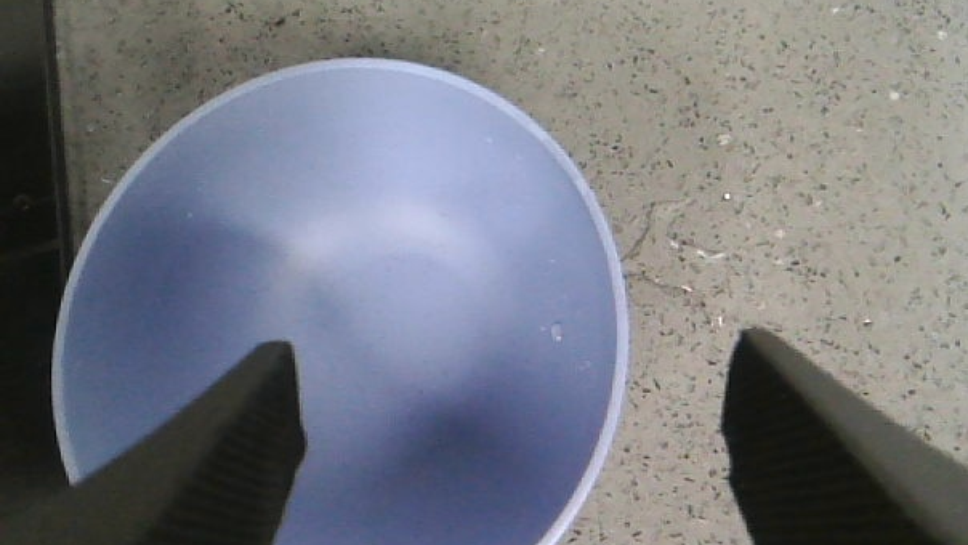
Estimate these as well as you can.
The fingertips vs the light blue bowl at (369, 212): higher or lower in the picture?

lower

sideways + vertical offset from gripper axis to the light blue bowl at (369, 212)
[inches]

left: 2.0 inches, then down: 1.5 inches

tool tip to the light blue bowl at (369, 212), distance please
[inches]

6.7 inches

